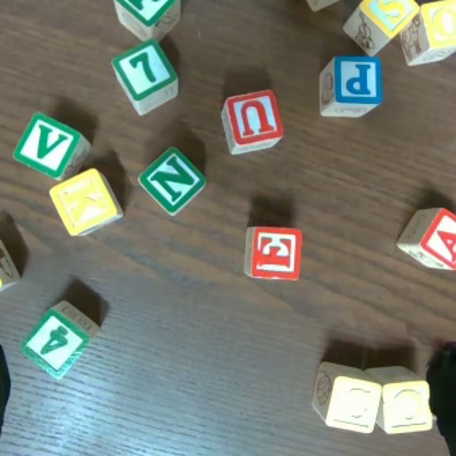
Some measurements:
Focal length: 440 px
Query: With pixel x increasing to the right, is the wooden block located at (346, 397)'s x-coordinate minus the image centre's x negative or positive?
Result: Positive
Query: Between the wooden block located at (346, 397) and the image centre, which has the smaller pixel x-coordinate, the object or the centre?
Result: The centre
